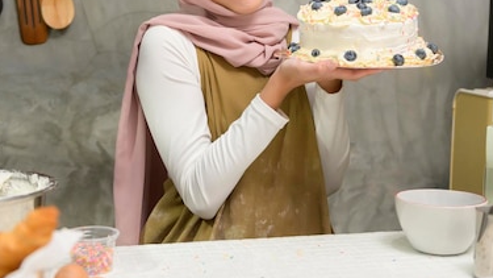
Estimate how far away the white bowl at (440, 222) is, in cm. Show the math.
Opposite edges: (394, 203), (486, 203)
True size ≈ 13.9 cm
Apparent size = 486 − 394 = 92 px
Focal length ≈ 810 px
Depth = focal length × true size / apparent size = 810 × 13.9 / 92 = 122.4 cm
